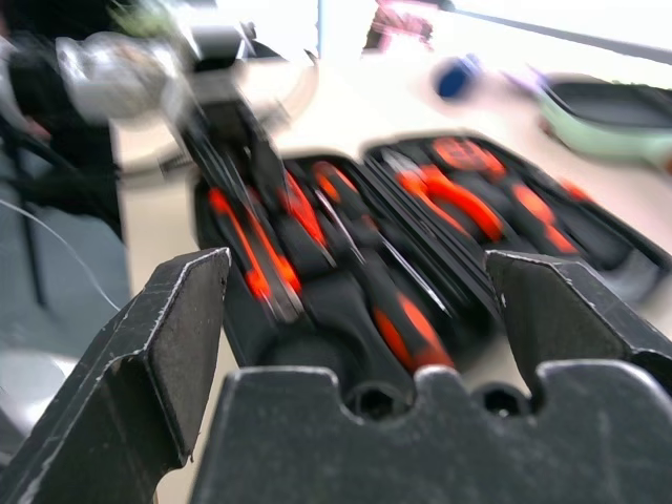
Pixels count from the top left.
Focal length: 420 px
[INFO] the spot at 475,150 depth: 39.3 cm
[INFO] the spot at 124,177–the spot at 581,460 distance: 40.7 cm
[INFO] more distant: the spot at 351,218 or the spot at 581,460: the spot at 351,218
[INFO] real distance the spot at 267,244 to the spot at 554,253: 19.5 cm
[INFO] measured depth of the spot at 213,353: 8.8 cm
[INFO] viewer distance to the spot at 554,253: 28.0 cm
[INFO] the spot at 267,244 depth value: 28.1 cm
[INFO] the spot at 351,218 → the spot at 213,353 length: 23.1 cm
